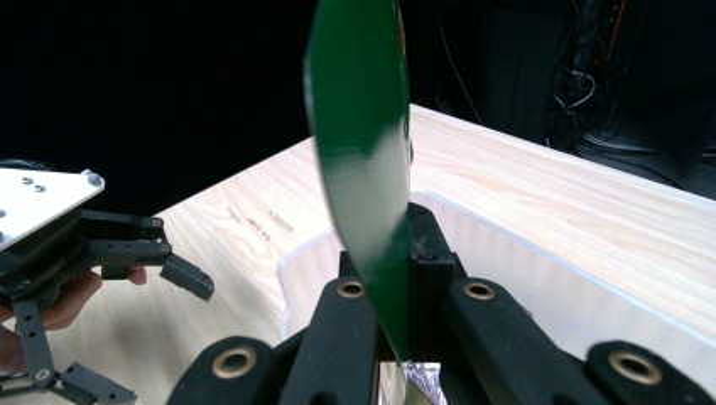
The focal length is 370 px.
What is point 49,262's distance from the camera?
0.220 meters

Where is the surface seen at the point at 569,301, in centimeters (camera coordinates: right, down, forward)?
(12.7, 5.9, 21.8)

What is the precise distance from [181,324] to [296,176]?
0.769 ft

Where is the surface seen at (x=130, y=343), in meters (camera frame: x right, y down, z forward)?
(-0.201, 0.125, 0.322)

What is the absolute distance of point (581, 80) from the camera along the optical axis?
4.708 ft

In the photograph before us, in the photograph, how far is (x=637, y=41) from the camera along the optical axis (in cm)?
135.6

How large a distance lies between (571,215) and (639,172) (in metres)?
1.311

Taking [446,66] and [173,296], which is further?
[446,66]

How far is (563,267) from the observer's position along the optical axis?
0.693ft

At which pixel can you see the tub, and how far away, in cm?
(547,296), 23.0 cm

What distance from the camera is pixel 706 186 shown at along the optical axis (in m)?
1.260

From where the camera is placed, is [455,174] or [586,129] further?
[586,129]

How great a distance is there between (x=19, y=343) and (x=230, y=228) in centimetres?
23.5

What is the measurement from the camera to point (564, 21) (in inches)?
44.61

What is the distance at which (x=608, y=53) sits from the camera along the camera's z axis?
145.1 centimetres

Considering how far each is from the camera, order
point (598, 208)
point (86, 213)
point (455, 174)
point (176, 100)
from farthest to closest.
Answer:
1. point (176, 100)
2. point (455, 174)
3. point (598, 208)
4. point (86, 213)

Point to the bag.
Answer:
(363, 152)

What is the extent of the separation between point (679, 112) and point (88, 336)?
1.710 metres

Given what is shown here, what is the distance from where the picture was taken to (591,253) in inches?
12.85
